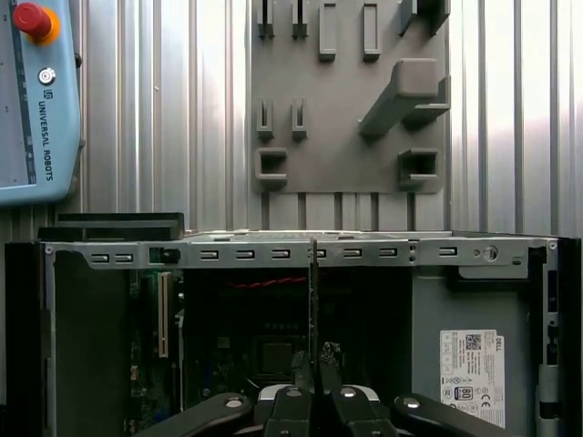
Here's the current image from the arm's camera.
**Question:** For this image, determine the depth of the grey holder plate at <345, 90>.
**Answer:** Its depth is about 38.4 cm.

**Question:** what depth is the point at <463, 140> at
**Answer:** 38.9 cm, roughly.

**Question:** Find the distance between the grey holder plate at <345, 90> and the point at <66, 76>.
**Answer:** Close to 28.3 cm.

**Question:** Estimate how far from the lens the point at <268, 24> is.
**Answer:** Somewhere near 36.3 cm.

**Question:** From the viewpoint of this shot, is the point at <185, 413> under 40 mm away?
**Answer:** No.

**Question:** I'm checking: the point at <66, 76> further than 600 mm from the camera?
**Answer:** No.

